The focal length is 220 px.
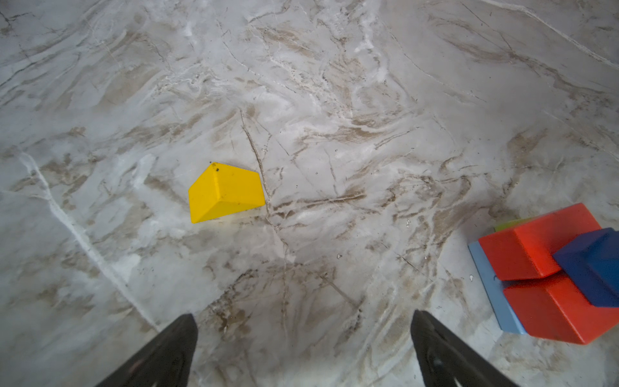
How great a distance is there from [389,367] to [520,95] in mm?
296

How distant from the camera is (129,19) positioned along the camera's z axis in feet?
0.792

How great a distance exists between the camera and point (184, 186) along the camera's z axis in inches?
7.08

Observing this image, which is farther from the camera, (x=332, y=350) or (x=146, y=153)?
(x=146, y=153)

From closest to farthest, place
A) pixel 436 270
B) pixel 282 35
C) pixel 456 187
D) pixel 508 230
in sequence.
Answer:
pixel 508 230
pixel 436 270
pixel 456 187
pixel 282 35

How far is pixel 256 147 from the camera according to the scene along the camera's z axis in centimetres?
19.7

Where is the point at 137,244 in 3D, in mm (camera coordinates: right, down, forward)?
(-126, 29, 162)

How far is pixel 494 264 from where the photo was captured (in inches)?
6.07

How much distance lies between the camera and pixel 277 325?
150mm

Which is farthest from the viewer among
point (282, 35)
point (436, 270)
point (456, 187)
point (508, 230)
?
point (282, 35)

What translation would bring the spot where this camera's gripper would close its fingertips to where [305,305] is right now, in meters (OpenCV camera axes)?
(0.000, 0.017, 0.061)

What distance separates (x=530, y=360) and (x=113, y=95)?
39.7 centimetres

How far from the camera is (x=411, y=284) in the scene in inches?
6.48

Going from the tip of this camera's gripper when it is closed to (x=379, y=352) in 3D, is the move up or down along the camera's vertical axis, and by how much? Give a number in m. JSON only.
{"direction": "down", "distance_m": 0.043}

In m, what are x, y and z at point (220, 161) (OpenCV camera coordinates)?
(-0.074, -0.034, 0.190)

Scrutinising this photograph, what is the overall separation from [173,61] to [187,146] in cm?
10.1

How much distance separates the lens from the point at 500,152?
212 mm

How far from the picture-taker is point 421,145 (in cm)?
20.9

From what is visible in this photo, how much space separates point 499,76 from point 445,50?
6.6 centimetres

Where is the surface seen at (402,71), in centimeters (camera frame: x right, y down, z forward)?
(10.7, -13.7, 24.2)

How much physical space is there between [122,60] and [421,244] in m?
0.329

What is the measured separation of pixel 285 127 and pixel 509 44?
0.302m

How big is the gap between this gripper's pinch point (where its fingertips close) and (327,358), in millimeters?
70

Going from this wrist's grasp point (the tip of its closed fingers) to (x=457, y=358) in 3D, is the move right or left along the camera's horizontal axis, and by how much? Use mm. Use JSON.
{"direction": "right", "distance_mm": 47}

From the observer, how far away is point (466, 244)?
0.178m

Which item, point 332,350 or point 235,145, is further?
point 235,145

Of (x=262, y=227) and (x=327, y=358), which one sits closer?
(x=327, y=358)
